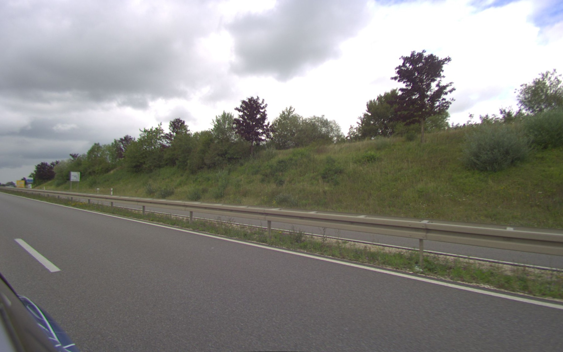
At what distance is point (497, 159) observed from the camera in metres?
17.7

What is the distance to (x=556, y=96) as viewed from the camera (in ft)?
81.9

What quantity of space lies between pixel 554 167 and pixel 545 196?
2769 millimetres

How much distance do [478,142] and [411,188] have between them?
494 centimetres

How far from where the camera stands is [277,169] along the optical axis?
30.6 metres

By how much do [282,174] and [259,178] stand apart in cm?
312

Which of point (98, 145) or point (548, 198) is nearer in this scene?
point (548, 198)

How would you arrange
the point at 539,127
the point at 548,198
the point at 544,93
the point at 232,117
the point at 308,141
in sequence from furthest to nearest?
the point at 232,117 → the point at 308,141 → the point at 544,93 → the point at 539,127 → the point at 548,198

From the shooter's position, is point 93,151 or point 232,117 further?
point 93,151

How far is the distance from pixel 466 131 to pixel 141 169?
50863 mm

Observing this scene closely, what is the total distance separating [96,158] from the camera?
245 ft

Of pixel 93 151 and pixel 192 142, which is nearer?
pixel 192 142

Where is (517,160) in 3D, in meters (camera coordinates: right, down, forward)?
(14.61, -0.86, 17.81)

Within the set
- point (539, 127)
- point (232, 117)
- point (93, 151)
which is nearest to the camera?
point (539, 127)

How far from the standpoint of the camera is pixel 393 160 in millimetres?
23654

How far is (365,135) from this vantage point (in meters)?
37.4

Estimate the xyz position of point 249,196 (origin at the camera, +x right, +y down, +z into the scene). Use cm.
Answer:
(-270, 204, 2834)

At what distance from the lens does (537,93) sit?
25.1m

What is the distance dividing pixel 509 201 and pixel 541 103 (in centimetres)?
1608

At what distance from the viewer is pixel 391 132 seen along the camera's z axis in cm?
3580

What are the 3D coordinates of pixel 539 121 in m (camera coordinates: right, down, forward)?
(16.61, -3.29, 18.54)

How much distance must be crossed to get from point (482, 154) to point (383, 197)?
6376mm

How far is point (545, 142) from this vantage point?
1823cm
